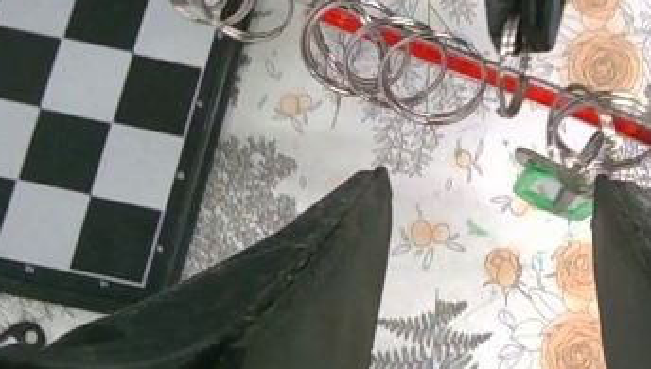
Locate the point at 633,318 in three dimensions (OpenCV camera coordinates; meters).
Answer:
(0.039, 0.017, 0.100)

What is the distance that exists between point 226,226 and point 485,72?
15.1cm

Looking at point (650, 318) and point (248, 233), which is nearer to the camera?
point (650, 318)

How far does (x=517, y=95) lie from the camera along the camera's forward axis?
407 mm

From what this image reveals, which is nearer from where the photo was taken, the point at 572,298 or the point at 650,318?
the point at 650,318

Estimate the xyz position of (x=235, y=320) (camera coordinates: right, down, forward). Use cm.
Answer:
(-0.8, 1.3, 8.6)

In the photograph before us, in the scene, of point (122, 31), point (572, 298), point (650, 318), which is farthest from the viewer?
point (122, 31)

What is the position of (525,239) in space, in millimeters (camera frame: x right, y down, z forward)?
(101, 28, 406)

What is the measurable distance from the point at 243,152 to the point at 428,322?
127 mm

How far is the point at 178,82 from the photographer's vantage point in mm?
419

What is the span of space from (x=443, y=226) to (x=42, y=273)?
18.9 centimetres

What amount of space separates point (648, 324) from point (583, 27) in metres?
0.351

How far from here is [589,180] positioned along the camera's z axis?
0.408 m

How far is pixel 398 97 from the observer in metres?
0.422

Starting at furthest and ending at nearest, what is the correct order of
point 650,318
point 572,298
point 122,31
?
point 122,31, point 572,298, point 650,318

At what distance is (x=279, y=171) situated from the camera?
0.428m

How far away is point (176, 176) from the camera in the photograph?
0.414m

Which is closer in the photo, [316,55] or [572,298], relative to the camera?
[572,298]

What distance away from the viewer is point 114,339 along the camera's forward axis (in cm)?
8.2

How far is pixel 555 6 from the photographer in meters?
0.152

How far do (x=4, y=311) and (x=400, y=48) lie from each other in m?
0.230

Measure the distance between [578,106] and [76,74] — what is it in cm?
25.0

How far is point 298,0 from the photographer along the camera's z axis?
43.6 cm
